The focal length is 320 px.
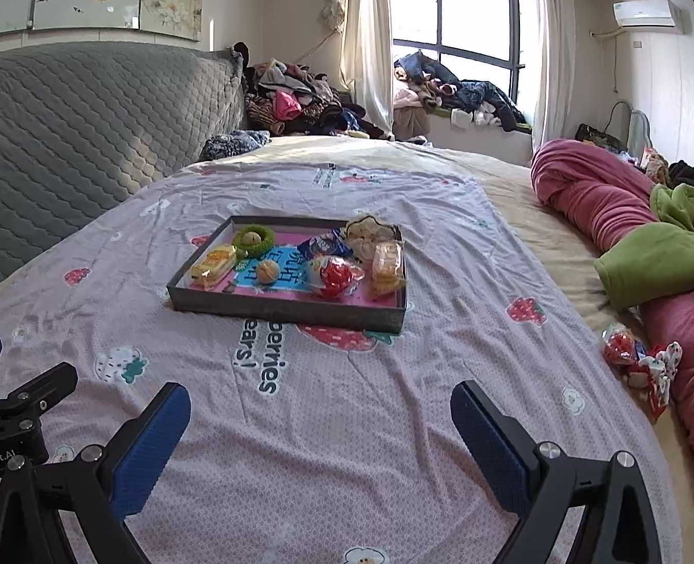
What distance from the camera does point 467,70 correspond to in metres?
2.699

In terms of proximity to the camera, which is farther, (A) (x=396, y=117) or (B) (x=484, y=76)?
(B) (x=484, y=76)

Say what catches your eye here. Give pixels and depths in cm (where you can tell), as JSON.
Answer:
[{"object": "dark shallow tray", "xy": [284, 313], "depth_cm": 36.2}, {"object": "walnut", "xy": [268, 271], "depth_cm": 41.2}, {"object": "green ring", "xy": [252, 238]}, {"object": "red-and-white wrapped sweet", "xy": [336, 276], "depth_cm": 37.4}]

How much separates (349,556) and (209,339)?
0.269 m

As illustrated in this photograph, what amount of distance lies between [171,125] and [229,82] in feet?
2.090

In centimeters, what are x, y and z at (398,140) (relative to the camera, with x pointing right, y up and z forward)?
(45.2, 119.9, 246.3)

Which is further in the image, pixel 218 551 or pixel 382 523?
pixel 382 523

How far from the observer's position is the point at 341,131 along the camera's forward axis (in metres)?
1.871

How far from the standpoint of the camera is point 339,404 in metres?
0.262

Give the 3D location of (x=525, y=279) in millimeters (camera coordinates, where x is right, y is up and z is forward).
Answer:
(297, 7, 465)

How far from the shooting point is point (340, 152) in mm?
1256

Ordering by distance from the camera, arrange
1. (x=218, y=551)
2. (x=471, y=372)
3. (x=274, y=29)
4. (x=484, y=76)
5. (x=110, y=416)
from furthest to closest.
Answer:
(x=484, y=76) → (x=274, y=29) → (x=471, y=372) → (x=110, y=416) → (x=218, y=551)

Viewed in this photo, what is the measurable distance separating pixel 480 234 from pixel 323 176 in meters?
0.473

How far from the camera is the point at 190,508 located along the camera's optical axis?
161 mm

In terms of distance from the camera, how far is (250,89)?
1.684 m

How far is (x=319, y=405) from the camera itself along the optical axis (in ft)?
0.853

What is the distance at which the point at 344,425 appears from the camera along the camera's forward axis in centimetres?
24.3

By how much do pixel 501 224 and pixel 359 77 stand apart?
2.223m
